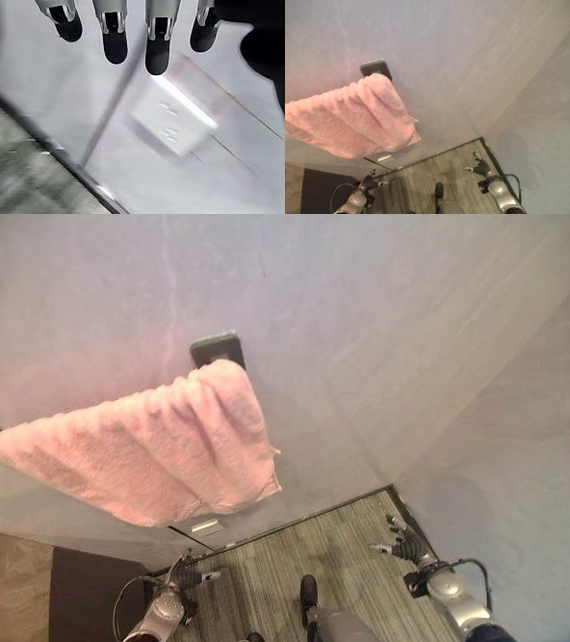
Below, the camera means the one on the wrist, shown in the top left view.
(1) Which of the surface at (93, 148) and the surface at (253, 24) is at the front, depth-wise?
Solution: The surface at (253, 24)
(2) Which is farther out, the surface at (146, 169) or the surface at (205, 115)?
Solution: The surface at (146, 169)
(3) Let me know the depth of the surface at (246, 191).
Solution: 13.1 inches
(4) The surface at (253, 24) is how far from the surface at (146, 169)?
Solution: 14.8 inches
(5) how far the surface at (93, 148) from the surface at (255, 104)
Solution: 11.2 inches
